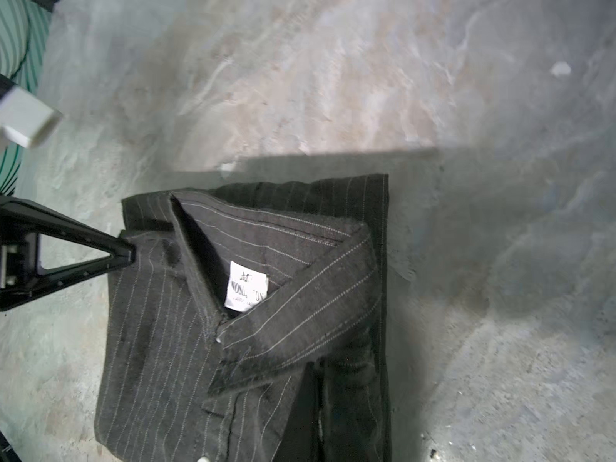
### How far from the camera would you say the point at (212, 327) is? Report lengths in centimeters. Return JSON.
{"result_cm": 20.1}

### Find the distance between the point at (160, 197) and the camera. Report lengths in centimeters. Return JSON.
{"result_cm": 23.9}

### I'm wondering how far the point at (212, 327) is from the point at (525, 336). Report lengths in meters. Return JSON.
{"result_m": 0.199}

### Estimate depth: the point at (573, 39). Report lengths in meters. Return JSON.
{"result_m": 0.134}

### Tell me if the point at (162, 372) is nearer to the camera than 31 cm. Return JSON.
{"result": true}

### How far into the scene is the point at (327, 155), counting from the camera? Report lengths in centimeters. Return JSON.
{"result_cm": 19.9}

